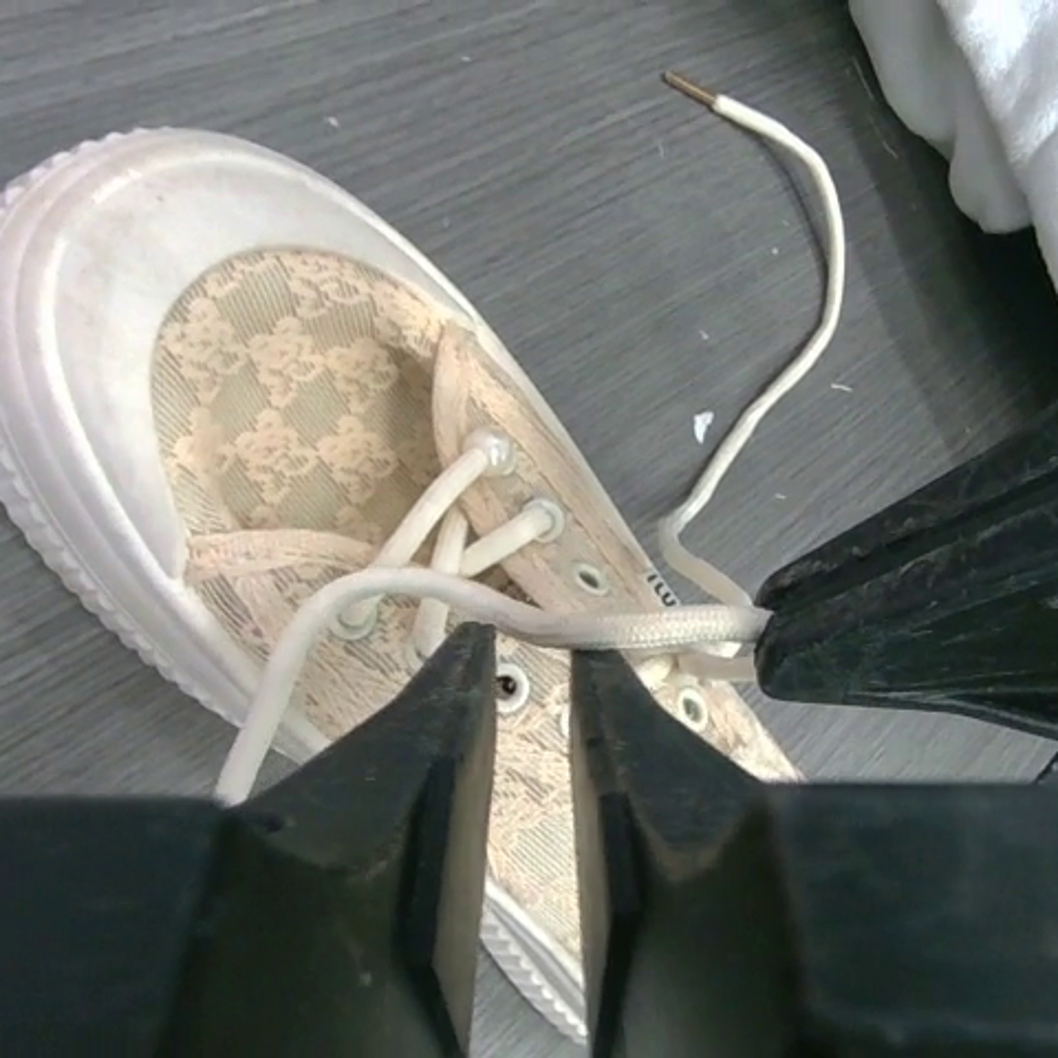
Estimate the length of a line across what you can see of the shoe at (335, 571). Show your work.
Physical size ≈ 9.0 cm
Edge pixels: (199, 698), (533, 387)
Apparent size = √((533 − 199)² + (698 − 387)²) = 456 px
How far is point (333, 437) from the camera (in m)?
0.182
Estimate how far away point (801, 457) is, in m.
0.306
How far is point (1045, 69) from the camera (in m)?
0.272
